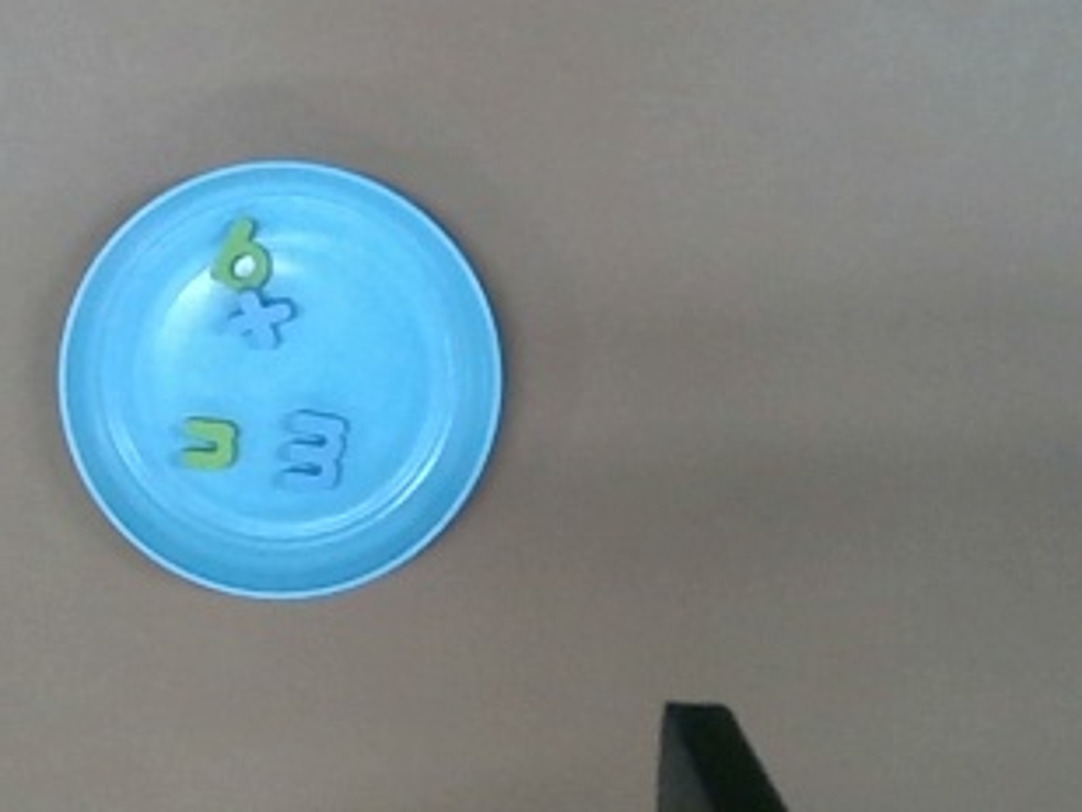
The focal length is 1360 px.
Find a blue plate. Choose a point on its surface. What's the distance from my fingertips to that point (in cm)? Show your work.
Where the fingertips would meet: pixel (258, 779), depth ≈ 16.4 cm
Blue plate: pixel (281, 365), depth ≈ 63.3 cm
Forward = object depth − fingertip depth = 63.3 − 16.4 = 46.9 cm
Right of the fingertips ≈ -1.8 cm
Down from the fingertips ≈ -1.6 cm
Total distance = √(forward² + right² + down²) = √(46.9² + (-1.8)² + (-1.6)²) = 47.0 cm
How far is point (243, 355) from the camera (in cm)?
63.2
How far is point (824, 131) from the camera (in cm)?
63.5
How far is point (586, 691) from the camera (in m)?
0.652
